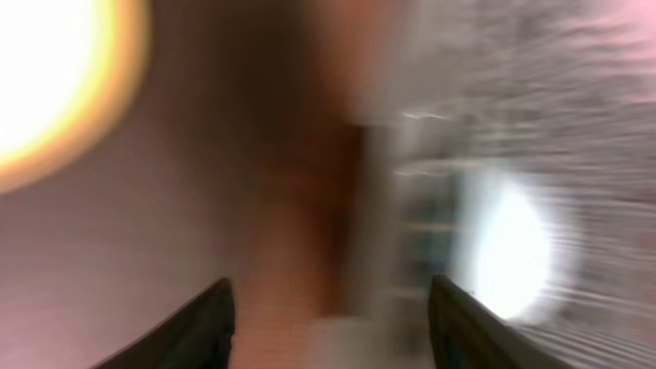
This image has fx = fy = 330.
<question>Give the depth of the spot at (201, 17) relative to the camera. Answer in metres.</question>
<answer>About 0.205 m.</answer>
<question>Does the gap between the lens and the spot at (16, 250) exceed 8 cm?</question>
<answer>Yes.</answer>
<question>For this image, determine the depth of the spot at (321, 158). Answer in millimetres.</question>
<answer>About 249 mm.</answer>
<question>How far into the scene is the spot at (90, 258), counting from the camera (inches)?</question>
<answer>About 6.9 in.</answer>
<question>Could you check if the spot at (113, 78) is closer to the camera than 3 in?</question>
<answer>No.</answer>
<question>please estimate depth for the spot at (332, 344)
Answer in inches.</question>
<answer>About 9.9 in.</answer>
